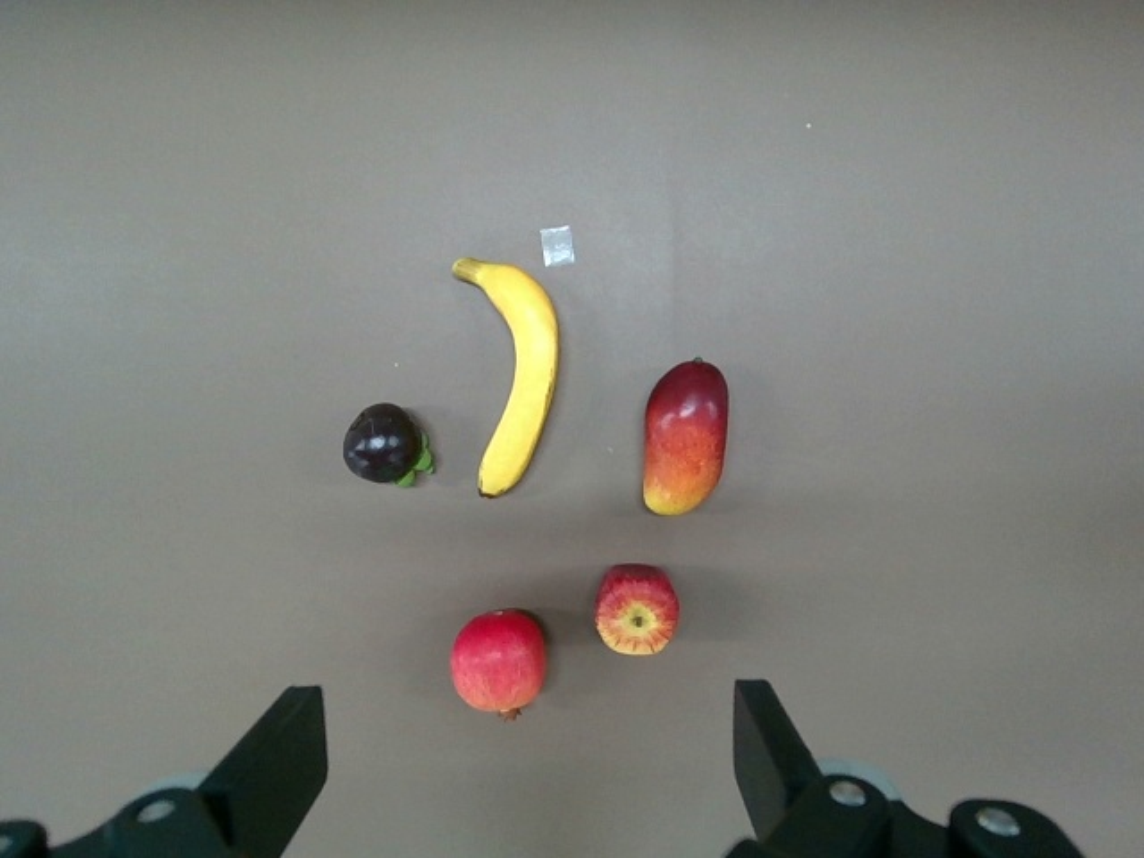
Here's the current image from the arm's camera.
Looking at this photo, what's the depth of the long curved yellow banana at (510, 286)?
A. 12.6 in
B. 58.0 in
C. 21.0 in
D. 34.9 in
C. 21.0 in
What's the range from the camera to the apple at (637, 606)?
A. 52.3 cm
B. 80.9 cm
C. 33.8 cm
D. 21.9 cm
A. 52.3 cm
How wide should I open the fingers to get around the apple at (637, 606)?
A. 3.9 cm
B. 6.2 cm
B. 6.2 cm
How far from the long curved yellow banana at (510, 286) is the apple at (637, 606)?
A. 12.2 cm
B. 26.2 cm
B. 26.2 cm
